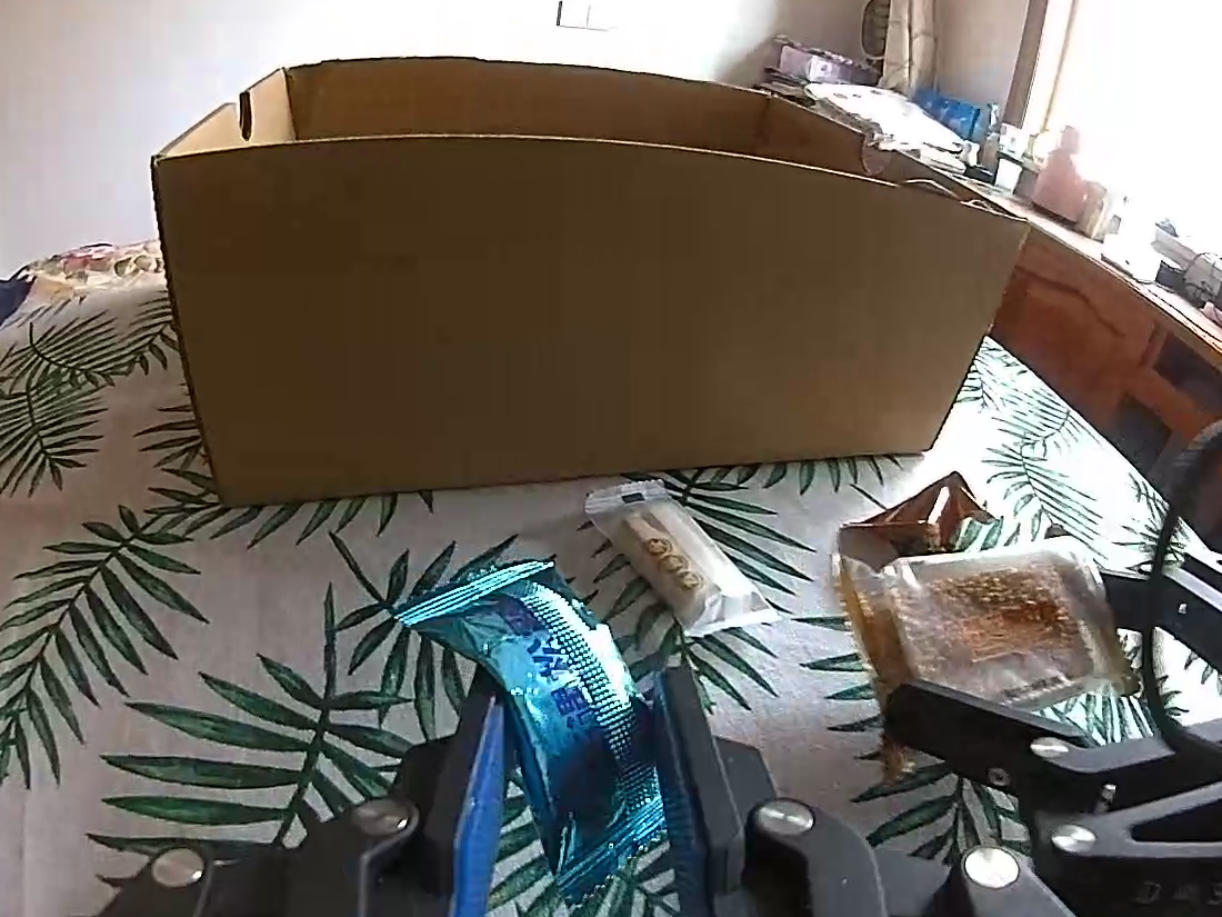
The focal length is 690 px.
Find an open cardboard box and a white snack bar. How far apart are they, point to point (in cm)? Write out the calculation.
Open cardboard box: at (574, 297), depth: about 19.0 cm
White snack bar: at (680, 558), depth: about 20.0 cm
Offset in the image plane: about 8.1 cm
Depth offset = 20.0 - 19.0 = 1.0 cm
Total distance = sqrt(offset in the image plane^2 + depth offset^2) = sqrt(8.1^2 + 1.0^2) = 8.2 cm
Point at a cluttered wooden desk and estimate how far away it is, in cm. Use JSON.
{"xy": [1152, 297], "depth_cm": 88.6}
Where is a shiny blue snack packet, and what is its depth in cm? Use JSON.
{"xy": [569, 708], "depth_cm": 10.5}
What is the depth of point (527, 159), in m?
0.16
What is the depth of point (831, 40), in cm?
181.5
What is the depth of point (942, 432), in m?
0.31
